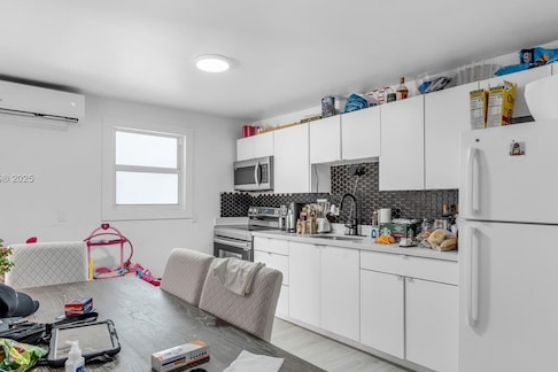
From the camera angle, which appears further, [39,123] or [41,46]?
[39,123]

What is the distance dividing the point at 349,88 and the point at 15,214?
10.9ft

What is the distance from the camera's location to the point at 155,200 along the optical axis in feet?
14.0

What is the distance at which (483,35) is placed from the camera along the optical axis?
2.45 meters

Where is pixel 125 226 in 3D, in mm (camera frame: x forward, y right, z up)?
(3934, -1663, -440)

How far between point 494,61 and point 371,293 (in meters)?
1.95

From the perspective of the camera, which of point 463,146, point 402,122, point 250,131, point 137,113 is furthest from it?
point 250,131

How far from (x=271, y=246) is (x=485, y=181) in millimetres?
2148

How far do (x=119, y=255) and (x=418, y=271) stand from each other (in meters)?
2.91

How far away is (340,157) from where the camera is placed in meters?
3.61

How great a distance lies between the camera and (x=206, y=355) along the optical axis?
118 centimetres

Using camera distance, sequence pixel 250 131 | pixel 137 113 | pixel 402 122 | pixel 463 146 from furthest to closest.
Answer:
1. pixel 250 131
2. pixel 137 113
3. pixel 402 122
4. pixel 463 146

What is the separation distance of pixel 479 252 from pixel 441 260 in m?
0.35

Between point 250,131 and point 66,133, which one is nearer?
point 66,133

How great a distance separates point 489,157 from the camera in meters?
2.23

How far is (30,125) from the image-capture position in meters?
3.34

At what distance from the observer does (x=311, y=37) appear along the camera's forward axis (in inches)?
97.0

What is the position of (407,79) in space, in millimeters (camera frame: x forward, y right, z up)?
(3311, 1104, 925)

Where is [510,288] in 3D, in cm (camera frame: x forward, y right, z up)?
(213, 125, -56)

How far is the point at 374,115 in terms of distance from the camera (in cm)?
333

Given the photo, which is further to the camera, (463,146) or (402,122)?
(402,122)

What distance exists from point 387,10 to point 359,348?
2.51 meters

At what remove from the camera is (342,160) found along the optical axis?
3.62 m
